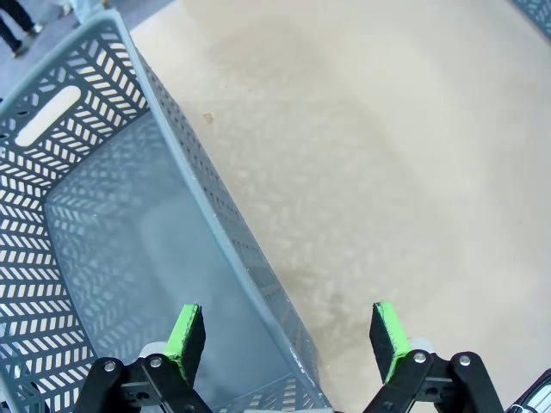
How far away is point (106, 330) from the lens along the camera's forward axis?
25.6 centimetres

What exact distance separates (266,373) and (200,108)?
24.8 centimetres

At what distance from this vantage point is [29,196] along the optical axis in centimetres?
26.9

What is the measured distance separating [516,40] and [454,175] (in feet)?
0.711

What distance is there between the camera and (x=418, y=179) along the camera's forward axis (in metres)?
0.245

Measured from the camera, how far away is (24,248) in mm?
236

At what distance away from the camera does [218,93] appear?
0.287m

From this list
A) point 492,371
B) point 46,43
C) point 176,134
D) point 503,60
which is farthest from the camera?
point 46,43

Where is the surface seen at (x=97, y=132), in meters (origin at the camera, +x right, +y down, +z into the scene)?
(-0.176, -0.073, 0.270)

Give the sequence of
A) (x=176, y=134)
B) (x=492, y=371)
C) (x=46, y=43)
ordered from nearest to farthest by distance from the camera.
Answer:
(x=176, y=134) < (x=492, y=371) < (x=46, y=43)

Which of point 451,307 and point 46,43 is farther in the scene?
point 46,43

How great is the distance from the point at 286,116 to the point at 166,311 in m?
0.203

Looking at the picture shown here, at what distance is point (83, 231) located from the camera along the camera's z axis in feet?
0.911

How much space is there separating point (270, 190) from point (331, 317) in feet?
0.379

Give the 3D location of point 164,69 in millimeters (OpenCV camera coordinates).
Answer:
(-121, -148, 304)

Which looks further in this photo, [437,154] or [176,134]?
[437,154]

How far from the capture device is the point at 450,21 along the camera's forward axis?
0.266 metres

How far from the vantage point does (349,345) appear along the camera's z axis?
0.754 feet

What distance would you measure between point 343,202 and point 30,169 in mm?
308

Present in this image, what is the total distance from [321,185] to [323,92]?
0.088m

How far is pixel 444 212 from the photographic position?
237mm

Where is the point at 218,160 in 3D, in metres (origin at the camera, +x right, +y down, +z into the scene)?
(-0.050, -0.040, 0.274)

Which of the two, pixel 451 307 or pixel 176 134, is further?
pixel 451 307
